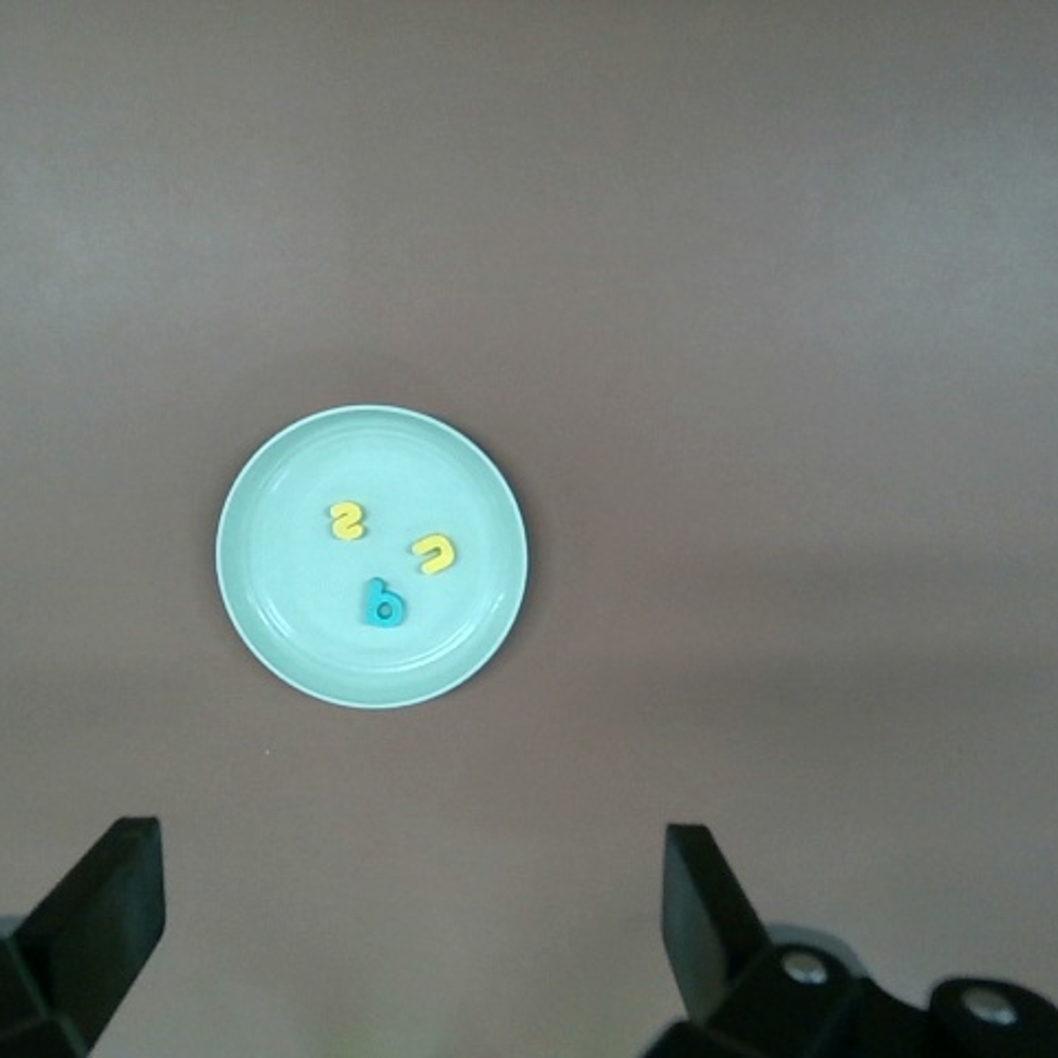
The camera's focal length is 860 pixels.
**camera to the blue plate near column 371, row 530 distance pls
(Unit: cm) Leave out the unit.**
55.9

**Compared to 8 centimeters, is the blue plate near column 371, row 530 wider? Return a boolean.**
True

